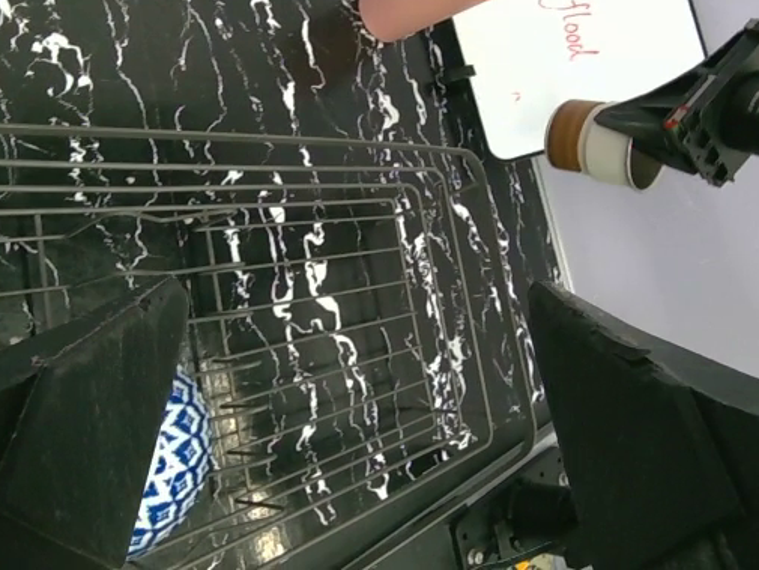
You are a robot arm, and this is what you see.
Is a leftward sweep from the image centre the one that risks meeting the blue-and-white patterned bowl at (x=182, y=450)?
Yes.
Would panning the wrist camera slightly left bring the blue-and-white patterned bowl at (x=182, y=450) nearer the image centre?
Yes.
